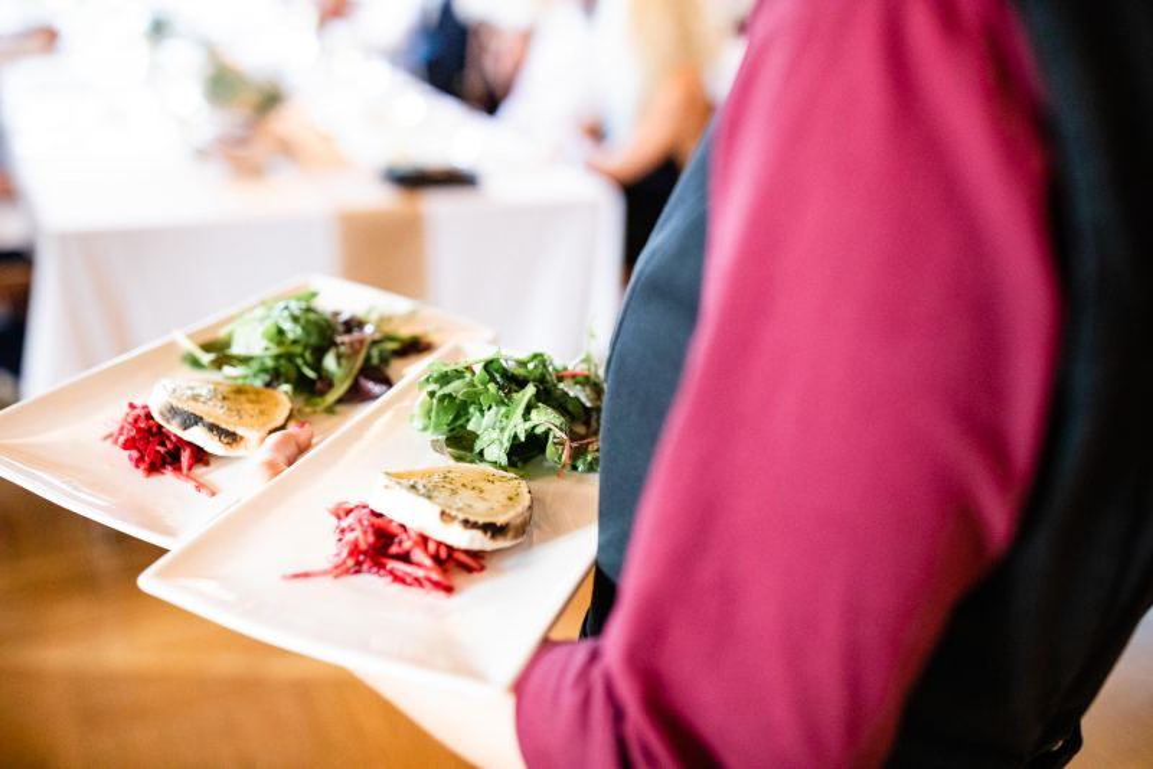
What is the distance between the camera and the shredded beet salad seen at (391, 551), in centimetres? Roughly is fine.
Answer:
The shredded beet salad seen at (391, 551) sits about 63 cm away.
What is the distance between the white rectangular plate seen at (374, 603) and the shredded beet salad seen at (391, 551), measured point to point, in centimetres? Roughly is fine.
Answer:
About 4 cm, straight-line.
